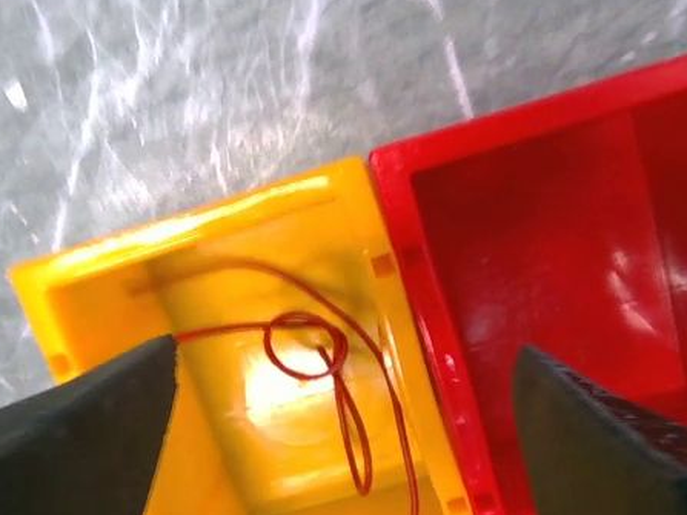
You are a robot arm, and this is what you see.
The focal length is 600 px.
Query: Is pixel (177,139) farther from the camera than pixel (684,469)?
a) No
b) Yes
Result: b) Yes
Query: Need depth of pixel (283,209) from the camera.
a) 10.0 cm
b) 18.8 cm
Result: b) 18.8 cm
Query: what depth is pixel (609,294) at
a) 48.8 cm
b) 26.2 cm
c) 14.1 cm
Result: b) 26.2 cm
